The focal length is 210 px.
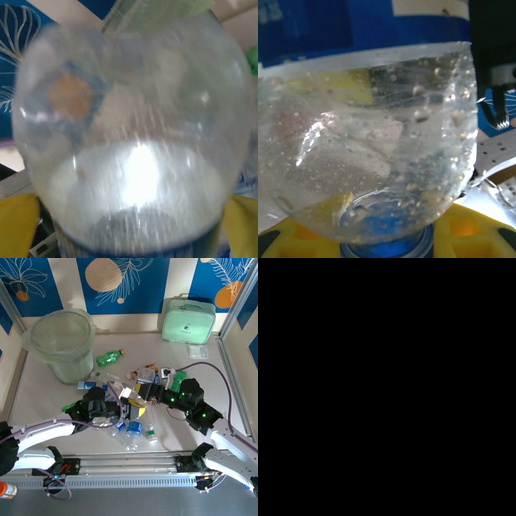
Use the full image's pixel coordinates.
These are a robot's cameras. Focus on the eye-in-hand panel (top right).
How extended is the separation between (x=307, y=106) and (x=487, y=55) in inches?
3.21

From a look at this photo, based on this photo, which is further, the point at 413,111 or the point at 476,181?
the point at 476,181

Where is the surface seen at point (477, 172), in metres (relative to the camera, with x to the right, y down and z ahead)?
(0.145, 0.070, 0.338)

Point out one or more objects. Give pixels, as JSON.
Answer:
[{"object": "clear plastic bottle", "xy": [358, 139]}]

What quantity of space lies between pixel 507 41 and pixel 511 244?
2.99 inches

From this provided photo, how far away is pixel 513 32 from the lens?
8.7 cm

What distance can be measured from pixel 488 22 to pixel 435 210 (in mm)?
82

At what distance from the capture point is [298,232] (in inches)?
2.57

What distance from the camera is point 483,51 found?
0.307 ft

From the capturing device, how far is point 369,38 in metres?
0.04

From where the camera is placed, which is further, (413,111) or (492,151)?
(492,151)

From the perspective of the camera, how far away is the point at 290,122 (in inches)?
2.07

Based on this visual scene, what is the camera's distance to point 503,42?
0.09 metres

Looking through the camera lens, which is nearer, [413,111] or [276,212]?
[413,111]

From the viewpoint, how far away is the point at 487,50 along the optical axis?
0.09m

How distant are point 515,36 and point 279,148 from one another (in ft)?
0.32

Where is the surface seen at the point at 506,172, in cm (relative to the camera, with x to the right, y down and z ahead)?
(32.0, 11.6, 56.5)

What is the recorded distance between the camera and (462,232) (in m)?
0.07
